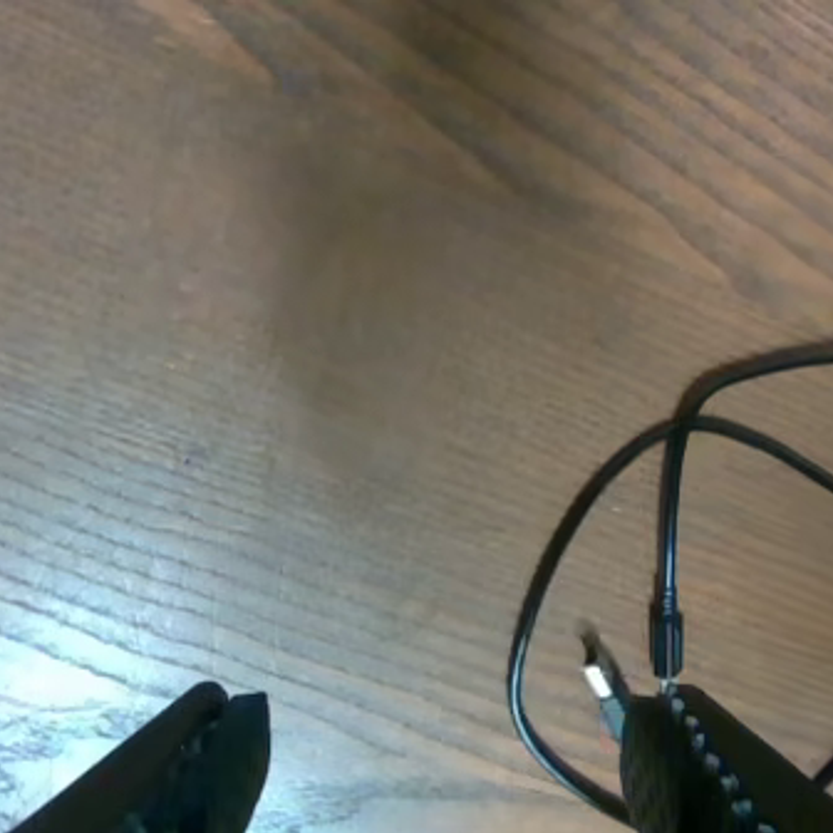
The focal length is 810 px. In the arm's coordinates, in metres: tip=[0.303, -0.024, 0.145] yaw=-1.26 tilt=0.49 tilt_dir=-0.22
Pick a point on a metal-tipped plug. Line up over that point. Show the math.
Metal-tipped plug: pixel (603, 678)
Spot straight below the gripper: (311, 536)
Error right in the picture ≈ 0.098 m
Error up in the picture ≈ -0.051 m
Picture right, in the arm's axes = (cos(yaw), sin(yaw)) = (cos(-1.26), sin(-1.26)) = (0.306, -0.952)
Picture up, in the arm's axes = (-sin(yaw), cos(yaw)) = (0.952, 0.306)
Move = error right × picture right + error up × picture up = 0.098 × (0.306, -0.952) + (-0.051) × (0.952, 0.306) = (-0.019, -0.109) m
Target = tip + move = (0.303, -0.024) + (-0.019, -0.109) = (0.284, -0.133) m
Distance to move = √((-0.019)² + (-0.109)²) = 0.111 m
Lined up to begin with (within 0.02 m)? 0.111 ≥ 0.02, so no
